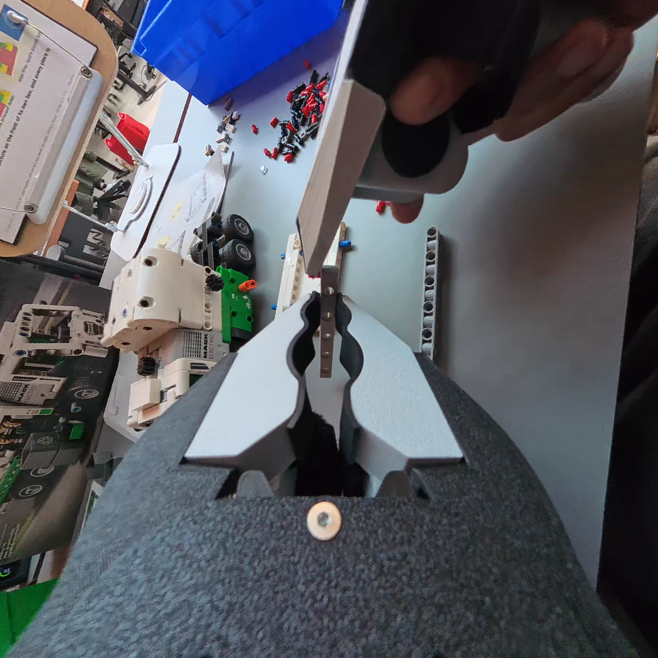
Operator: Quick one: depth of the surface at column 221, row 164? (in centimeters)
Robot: ~35.2 cm
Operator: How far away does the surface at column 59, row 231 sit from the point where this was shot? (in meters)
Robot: ~1.316 m
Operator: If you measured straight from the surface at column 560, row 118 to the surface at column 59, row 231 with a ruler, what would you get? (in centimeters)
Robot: ~186.4 cm
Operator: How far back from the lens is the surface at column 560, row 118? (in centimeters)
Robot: ~15.0 cm
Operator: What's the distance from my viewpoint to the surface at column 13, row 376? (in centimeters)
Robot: ~33.2 cm
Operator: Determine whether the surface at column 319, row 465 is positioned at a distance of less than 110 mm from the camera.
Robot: yes
